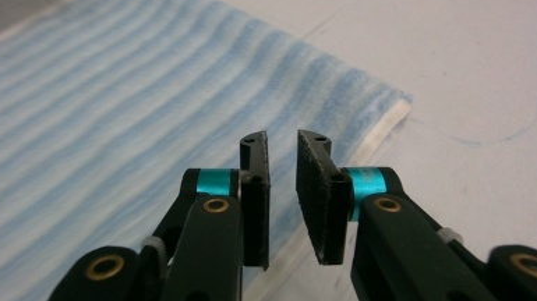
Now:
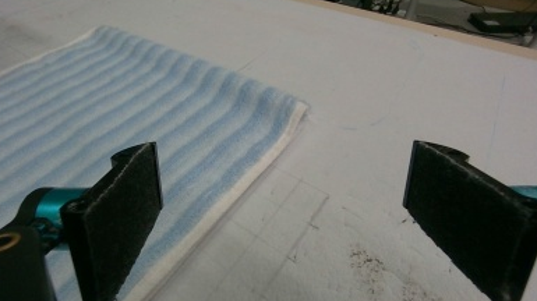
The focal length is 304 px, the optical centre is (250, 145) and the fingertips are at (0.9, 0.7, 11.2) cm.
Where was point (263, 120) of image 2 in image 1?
[340, 113]
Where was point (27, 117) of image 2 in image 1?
[40, 96]
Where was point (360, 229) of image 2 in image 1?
out of view
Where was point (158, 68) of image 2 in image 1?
[199, 29]
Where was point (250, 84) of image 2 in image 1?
[326, 60]
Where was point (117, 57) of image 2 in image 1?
[149, 9]
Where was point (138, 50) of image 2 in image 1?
out of view
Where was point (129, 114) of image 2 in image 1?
[160, 101]
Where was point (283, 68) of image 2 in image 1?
[373, 34]
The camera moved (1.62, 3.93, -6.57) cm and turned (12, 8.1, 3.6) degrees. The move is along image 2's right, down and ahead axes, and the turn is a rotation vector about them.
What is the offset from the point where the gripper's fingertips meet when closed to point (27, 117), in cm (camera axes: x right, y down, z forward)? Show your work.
Match in image 1: (40, 96)
Lens distortion: small
With the camera's turn undone = (40, 96) rotated by (-12, -8.1, -3.6) degrees = (-30, 174)
Parallax in x = -30 - 27 = -57 px
Pixels from centre = -30 - 250 = -280 px
Depth = (focal length * move right - pixels from centre * move ahead) / parallax = (304 * 1.62 - (-280) * (-6.57)) / (-57) = (492.48 - 1839.6) / (-57) = -1347.12 / (-57) = 23.6 cm
Right of the camera ~ -17.5 cm
Down from the camera ~ -2.2 cm
From the fingertips = (right, down, depth) - fingertips = (-17.5, -2.2, 23.6) - (0.9, 0.7, 11.2) = (-18.4, -2.9, 12.4) cm
Between the fingers? no
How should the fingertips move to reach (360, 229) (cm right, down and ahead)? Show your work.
Match in image 1: out of view, so can't triangulate
Depth by eye ~ 16.8 cm
Right of the camera = (x - centre x) * depth / focal length = (360 - 250) * 16.8 / 304 = 6.1 cm
Down from the camera = (y - centre y) * depth / focal length = (229 - 145) * 16.8 / 304 = 4.6 cm
From the fingertips = (right, down, depth) - fingertips = (6.1, 4.6, 16.8) - (0.9, 0.7, 11.2) = (5.2, 3.9, 5.6) cm
Between the fingers? no
